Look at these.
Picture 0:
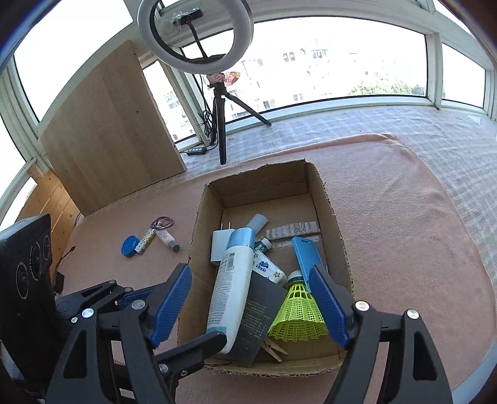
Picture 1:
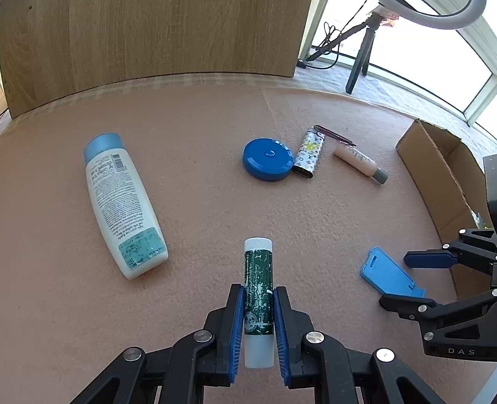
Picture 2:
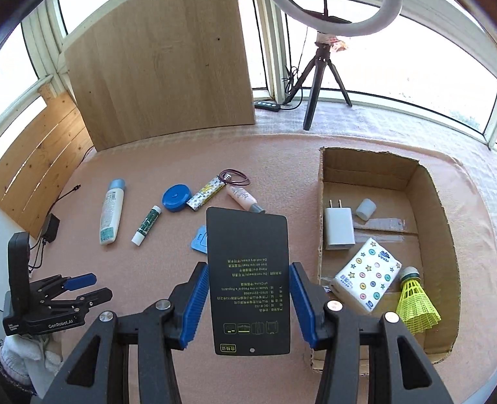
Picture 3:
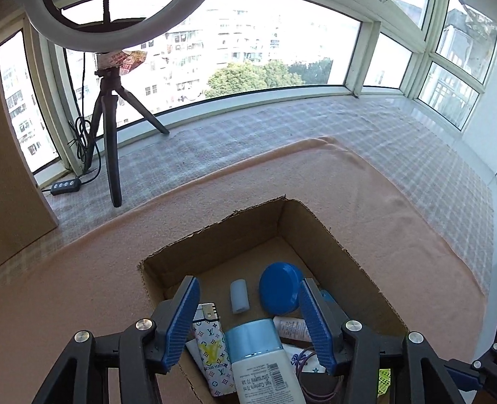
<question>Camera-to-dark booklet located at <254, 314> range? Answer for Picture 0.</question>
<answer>7.3in</answer>
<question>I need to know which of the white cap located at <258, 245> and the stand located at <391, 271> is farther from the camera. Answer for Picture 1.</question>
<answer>the stand</answer>
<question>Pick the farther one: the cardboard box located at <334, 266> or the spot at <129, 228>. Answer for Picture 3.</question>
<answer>the spot at <129, 228></answer>
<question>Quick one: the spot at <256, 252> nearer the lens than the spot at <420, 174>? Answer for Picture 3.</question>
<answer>yes</answer>
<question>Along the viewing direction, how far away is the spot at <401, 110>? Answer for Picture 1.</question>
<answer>16.4in</answer>
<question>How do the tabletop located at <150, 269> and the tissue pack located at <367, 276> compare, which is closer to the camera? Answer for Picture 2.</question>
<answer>the tissue pack</answer>
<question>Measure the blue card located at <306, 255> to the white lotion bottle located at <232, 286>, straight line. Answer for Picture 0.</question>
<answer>3.8in</answer>
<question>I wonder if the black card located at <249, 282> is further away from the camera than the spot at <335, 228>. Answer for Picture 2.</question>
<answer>no</answer>
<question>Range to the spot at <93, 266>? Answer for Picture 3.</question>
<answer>8.7in</answer>
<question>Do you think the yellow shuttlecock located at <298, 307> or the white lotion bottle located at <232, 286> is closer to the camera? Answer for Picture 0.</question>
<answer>the yellow shuttlecock</answer>
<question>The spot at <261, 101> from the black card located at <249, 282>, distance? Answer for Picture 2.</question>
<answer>19.9in</answer>
